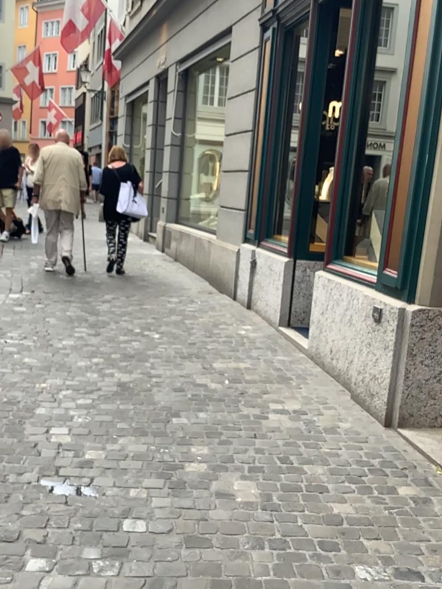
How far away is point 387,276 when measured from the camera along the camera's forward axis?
14.4 feet

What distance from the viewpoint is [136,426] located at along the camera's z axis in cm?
393

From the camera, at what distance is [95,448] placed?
11.8 feet

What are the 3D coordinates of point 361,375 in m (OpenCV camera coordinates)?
(0.85, 0.49, 4.66)

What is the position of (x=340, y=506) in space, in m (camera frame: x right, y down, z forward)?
(0.49, 0.87, 3.16)

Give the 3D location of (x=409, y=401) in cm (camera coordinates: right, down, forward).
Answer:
(102, 58, 419)

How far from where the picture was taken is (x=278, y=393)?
467 centimetres

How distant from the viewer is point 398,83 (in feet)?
14.5

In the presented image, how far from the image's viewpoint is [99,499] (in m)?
3.05

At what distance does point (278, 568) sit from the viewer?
103 inches

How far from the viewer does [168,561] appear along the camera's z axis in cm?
261

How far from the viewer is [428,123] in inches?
163
